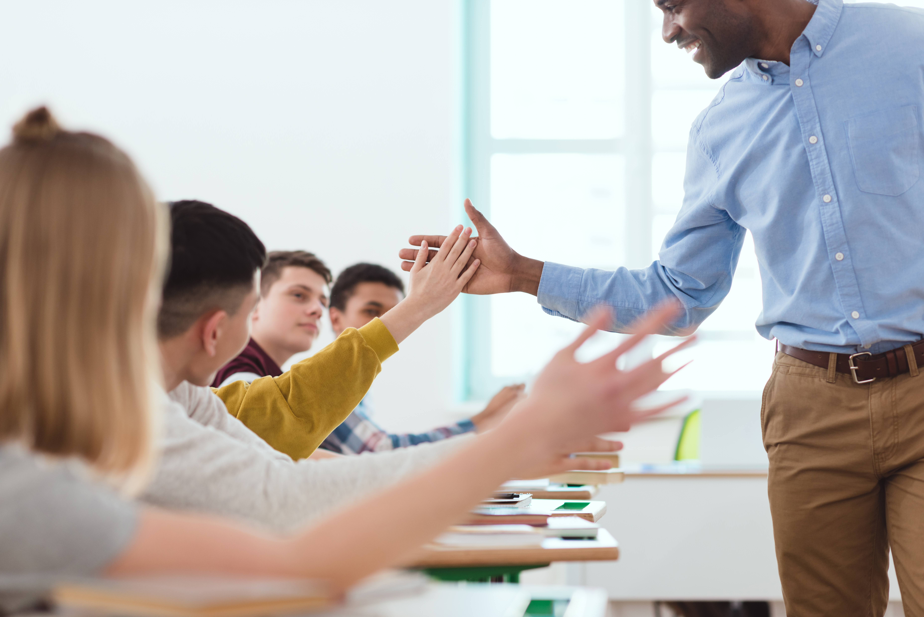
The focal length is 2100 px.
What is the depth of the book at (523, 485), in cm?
473.4
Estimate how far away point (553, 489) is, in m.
4.595
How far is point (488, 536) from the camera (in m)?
3.773
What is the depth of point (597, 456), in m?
4.809
